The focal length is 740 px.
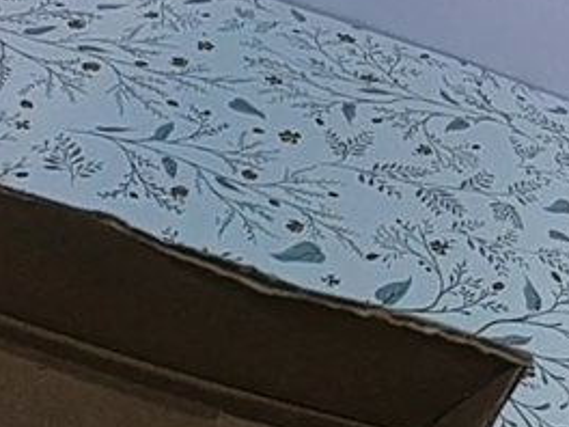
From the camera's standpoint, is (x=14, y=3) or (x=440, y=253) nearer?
(x=440, y=253)

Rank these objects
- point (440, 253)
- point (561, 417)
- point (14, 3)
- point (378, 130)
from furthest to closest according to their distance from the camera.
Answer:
point (14, 3)
point (378, 130)
point (440, 253)
point (561, 417)

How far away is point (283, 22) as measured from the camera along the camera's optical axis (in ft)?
2.278

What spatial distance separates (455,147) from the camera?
0.578m

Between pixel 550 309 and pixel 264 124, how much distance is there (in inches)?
9.81

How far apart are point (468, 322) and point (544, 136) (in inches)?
10.48

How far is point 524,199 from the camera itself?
1.780 ft

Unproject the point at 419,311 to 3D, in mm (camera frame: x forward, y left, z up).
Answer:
(430, -80, -59)

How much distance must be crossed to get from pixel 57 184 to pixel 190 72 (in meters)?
0.177

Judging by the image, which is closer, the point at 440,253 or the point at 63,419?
the point at 63,419

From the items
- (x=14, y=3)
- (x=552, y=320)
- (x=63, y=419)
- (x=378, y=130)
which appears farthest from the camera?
(x=14, y=3)

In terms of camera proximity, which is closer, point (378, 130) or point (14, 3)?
point (378, 130)

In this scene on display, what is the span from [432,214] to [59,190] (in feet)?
0.825

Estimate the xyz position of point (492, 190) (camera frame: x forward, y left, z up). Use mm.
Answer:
(540, -157, 17)

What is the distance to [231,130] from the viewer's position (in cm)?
53.7

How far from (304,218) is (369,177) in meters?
0.076

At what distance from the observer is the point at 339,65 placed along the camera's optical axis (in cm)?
64.9

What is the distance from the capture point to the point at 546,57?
682mm

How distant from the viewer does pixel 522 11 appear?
66.5cm

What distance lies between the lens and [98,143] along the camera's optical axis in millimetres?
495

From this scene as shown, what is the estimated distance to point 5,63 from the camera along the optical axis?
21.67 inches

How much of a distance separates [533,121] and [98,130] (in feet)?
1.262

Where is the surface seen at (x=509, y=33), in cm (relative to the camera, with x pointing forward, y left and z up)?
(68.1, -21.8, 17.7)
